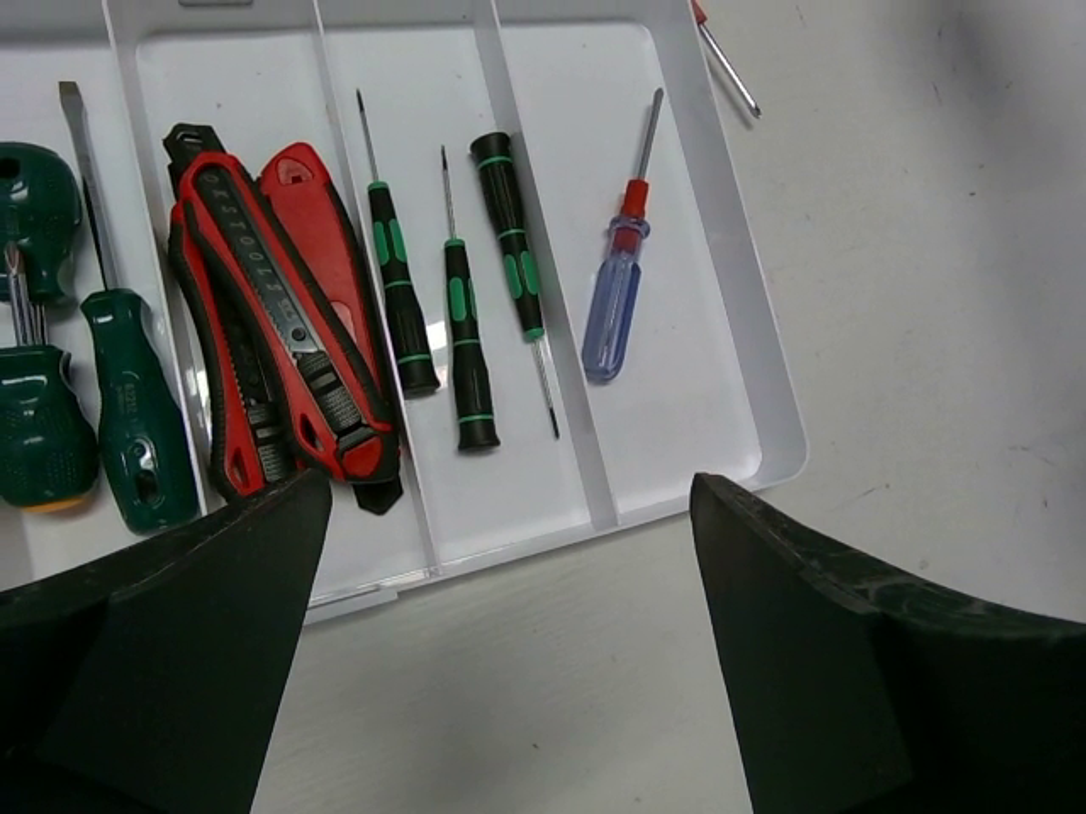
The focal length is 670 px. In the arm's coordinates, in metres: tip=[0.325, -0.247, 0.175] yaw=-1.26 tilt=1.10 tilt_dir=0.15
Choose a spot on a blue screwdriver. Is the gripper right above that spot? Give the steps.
Blue screwdriver: at (620, 272)
Where the gripper would land: (422, 513)
Gap right in the image ≈ 0.091 m
Gap up in the image ≈ 0.118 m
Image right, in the arm's axes = (cos(yaw), sin(yaw)) = (cos(-1.26), sin(-1.26)) = (0.306, -0.952)
Image up, in the arm's axes = (-sin(yaw), cos(yaw)) = (0.952, 0.306)
Move = gap right · image right + gap up · image up = 0.091 · (0.306, -0.952) + 0.118 · (0.952, 0.306) = (0.140, -0.051) m
Target = tip + move = (0.325, -0.247) + (0.140, -0.051) = (0.465, -0.298) m
Length of the move = √(0.140² + (-0.051)²) = 0.149 m
Lined up (within 0.02 m)? 0.149 ≥ 0.02, so no
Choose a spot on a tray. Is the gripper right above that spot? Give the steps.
Tray: at (564, 75)
Where the gripper would land: (422, 513)
Gap right in the image ≈ 0.067 m
Gap up in the image ≈ 0.228 m
Image right, in the arm's axes = (cos(yaw), sin(yaw)) = (cos(-1.26), sin(-1.26)) = (0.306, -0.952)
Image up, in the arm's axes = (-sin(yaw), cos(yaw)) = (0.952, 0.306)
Move = gap right · image right + gap up · image up = 0.067 · (0.306, -0.952) + 0.228 · (0.952, 0.306) = (0.238, 0.006) m
Target = tip + move = (0.325, -0.247) + (0.238, 0.006) = (0.563, -0.241) m
Length of the move = √(0.238² + 0.006²) = 0.238 m
Lined up (within 0.02 m)? 0.238 ≥ 0.02, so no
